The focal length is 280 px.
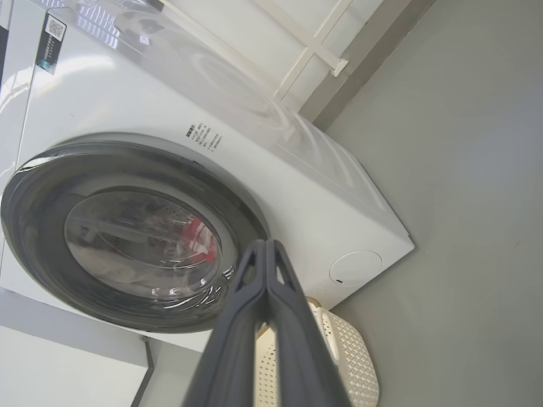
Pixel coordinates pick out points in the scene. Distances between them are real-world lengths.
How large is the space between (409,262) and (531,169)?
9.67 inches

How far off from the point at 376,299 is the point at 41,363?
5.561 feet

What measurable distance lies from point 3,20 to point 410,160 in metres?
0.765

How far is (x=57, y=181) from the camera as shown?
1.212 ft

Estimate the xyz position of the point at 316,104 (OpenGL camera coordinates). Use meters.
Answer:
(0.168, 0.366, -1.013)

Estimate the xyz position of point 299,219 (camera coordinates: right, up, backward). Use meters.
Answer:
(0.048, -0.027, -0.466)

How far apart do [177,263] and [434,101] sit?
74.7 centimetres

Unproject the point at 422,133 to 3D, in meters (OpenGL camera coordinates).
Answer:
(0.371, 0.173, -0.682)

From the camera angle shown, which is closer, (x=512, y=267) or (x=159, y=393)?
(x=512, y=267)

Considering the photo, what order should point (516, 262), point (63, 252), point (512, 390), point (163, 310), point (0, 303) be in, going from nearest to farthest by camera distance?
point (512, 390)
point (516, 262)
point (63, 252)
point (163, 310)
point (0, 303)

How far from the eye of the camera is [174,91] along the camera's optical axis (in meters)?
0.341

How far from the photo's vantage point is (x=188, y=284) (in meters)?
0.591

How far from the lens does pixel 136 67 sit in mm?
319

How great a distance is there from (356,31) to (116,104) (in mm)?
994

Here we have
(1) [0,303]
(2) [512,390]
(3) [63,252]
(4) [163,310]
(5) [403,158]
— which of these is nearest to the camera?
(2) [512,390]

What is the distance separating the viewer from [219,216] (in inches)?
15.99

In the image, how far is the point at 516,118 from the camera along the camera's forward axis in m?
0.493

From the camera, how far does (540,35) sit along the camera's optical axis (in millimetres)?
521

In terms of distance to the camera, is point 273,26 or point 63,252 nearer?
point 63,252

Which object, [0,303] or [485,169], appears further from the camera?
[0,303]

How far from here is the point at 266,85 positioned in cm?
100.9

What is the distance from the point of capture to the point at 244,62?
0.966 m

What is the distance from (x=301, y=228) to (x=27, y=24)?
46.1 centimetres
